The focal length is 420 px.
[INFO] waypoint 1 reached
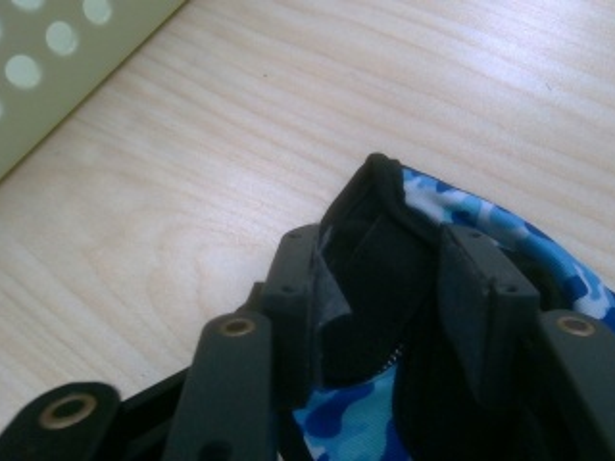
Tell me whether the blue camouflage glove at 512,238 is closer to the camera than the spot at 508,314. no
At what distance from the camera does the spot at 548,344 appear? 5.9 centimetres
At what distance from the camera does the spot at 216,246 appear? 12.5 centimetres
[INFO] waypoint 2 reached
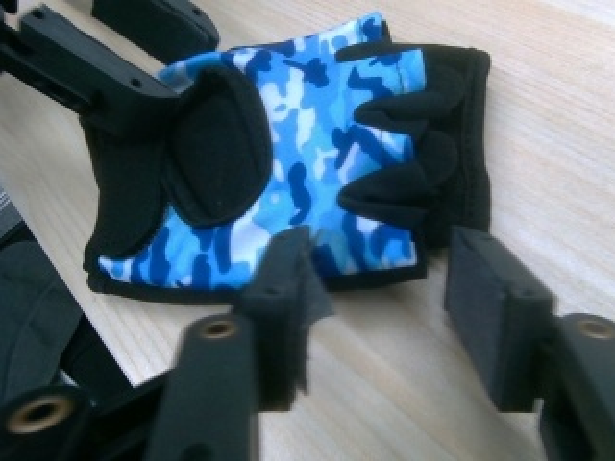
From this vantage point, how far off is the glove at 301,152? 11.9 centimetres
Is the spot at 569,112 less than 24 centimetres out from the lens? yes
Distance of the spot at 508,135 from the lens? 12.9 centimetres
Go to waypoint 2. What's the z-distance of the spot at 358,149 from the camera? 11.0 centimetres
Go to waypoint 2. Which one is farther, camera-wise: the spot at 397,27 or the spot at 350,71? the spot at 397,27
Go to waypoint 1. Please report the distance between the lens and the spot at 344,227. 9.8 centimetres
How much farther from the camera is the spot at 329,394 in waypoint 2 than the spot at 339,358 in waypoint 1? 2.9 centimetres
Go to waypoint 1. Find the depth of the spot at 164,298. 12.1 centimetres
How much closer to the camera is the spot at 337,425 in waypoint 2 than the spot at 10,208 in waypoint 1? 2.5 centimetres
